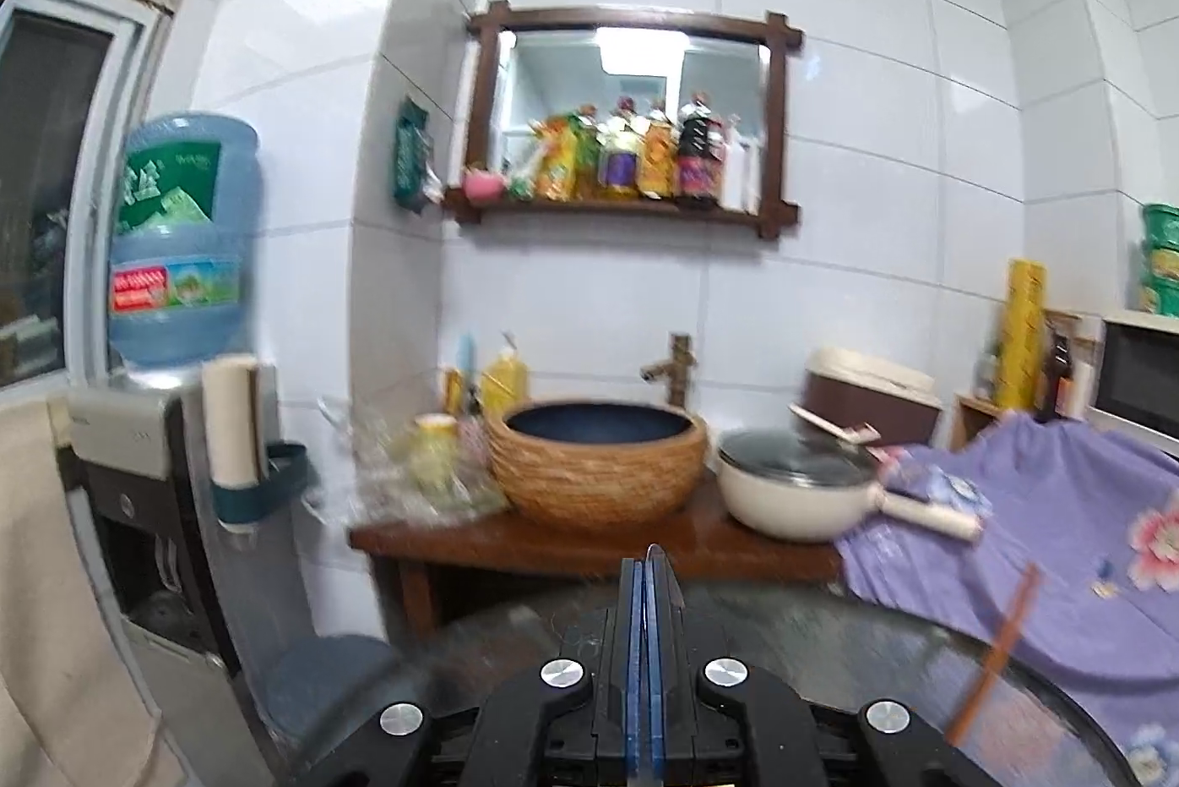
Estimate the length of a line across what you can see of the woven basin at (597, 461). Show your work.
Physical size ~ 35.6 cm
Edge pixels: (486, 460), (702, 471)
Size in pixels = sqrt((702 - 486)**2 + (471 - 460)**2) = 216 px
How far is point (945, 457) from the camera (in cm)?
89.3
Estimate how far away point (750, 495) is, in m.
0.787
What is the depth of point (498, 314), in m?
1.109
